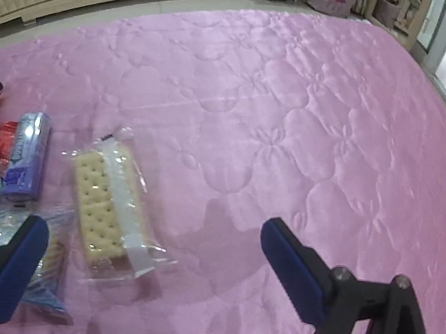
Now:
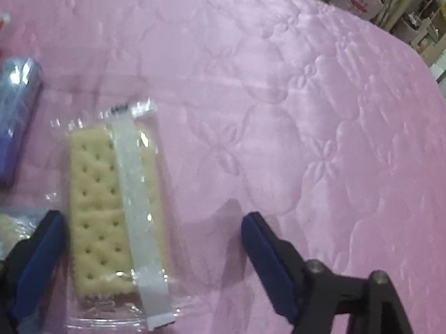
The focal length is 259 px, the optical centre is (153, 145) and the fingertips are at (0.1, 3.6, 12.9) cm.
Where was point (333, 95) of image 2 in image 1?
[281, 91]
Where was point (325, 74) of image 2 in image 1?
[274, 75]
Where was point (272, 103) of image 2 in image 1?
[224, 111]
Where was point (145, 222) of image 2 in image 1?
[127, 206]
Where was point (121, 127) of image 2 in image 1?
[108, 148]
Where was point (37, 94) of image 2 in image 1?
[48, 135]
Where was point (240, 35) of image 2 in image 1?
[196, 62]
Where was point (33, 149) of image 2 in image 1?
[50, 174]
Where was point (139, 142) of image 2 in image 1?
[120, 155]
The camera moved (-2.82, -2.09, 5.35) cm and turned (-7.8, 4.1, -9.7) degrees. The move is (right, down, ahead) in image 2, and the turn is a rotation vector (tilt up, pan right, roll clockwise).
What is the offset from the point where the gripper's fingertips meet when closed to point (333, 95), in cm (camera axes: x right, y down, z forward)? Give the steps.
In image 1: (281, 91)
Lens distortion: too large to triangulate
Depth by eye ≈ 16.8 cm
Right of the camera ≈ 14.4 cm
Down from the camera ≈ -4.0 cm
Offset = (right, down, depth) − fingertips = (14.4, -4.0, 16.8) − (0.1, 3.6, 12.9) = (14.3, -7.6, 3.9) cm
Between the fingers? no
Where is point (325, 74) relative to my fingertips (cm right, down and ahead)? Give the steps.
In image 1: (274, 75)
Lens distortion: too large to triangulate
Depth by eye ≈ 17.8 cm
Right of the camera ≈ 14.6 cm
Down from the camera ≈ -6.0 cm
Offset = (right, down, depth) − fingertips = (14.6, -6.0, 17.8) − (0.1, 3.6, 12.9) = (14.5, -9.6, 4.9) cm
Between the fingers? no
